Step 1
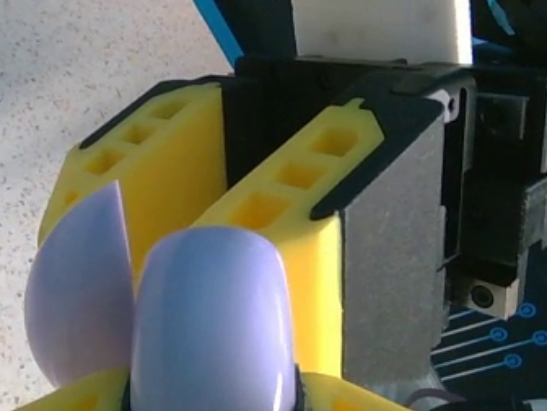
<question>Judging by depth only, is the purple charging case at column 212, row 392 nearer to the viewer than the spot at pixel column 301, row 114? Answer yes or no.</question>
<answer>Yes</answer>
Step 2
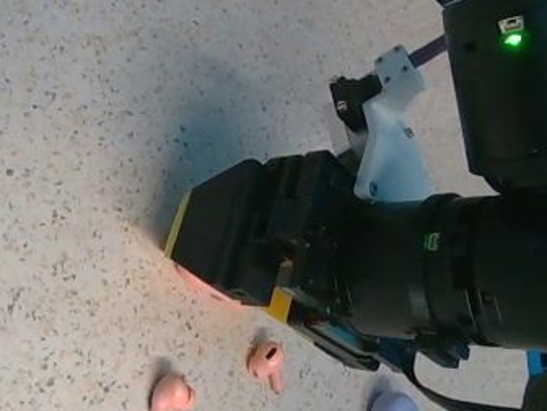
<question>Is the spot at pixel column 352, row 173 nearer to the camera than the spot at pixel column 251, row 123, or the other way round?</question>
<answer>The spot at pixel column 352, row 173 sits closer.</answer>
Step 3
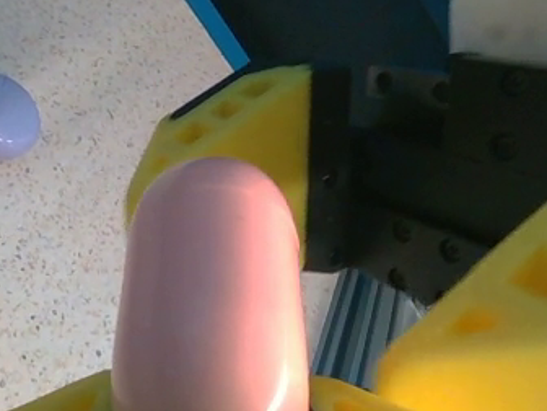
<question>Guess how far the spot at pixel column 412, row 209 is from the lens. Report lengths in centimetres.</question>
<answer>18.0 centimetres.</answer>
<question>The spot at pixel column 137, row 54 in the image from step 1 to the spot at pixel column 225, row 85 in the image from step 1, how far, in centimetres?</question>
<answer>That's roughly 34.7 centimetres.</answer>
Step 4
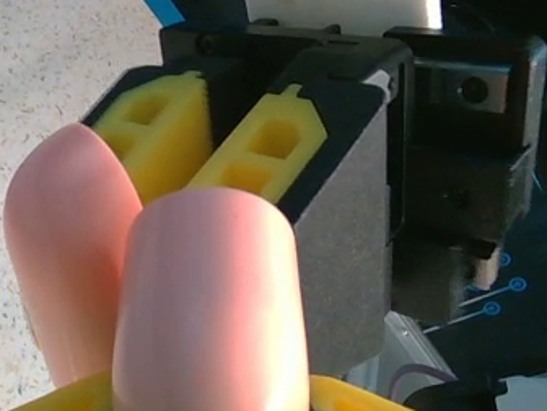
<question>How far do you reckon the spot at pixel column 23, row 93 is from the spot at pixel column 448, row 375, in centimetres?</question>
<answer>Estimated: 58.0 centimetres.</answer>
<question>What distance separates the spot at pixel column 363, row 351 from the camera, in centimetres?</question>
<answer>Around 13.7 centimetres.</answer>
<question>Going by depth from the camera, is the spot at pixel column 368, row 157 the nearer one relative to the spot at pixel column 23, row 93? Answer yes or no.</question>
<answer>Yes</answer>
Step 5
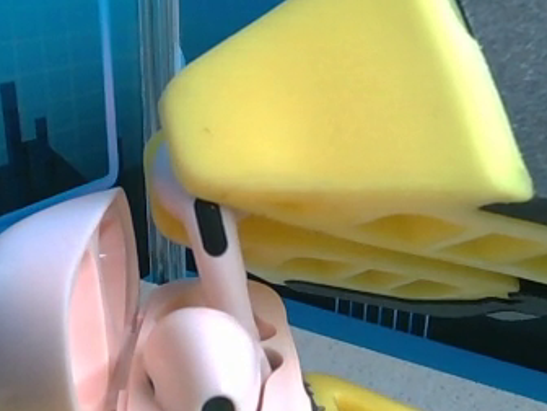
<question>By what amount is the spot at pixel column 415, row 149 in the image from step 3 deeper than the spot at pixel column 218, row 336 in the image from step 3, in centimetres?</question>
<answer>My estimate is 11.3 centimetres.</answer>
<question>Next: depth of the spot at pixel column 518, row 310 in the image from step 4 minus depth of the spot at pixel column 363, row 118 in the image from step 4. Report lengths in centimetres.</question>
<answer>About 61.4 centimetres.</answer>
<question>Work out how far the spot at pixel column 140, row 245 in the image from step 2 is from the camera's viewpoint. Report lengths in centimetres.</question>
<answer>Around 31.0 centimetres.</answer>
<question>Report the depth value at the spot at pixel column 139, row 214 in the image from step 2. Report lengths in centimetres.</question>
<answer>Looks like 31.3 centimetres.</answer>
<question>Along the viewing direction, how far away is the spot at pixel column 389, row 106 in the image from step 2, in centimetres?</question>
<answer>That's 30.0 centimetres.</answer>
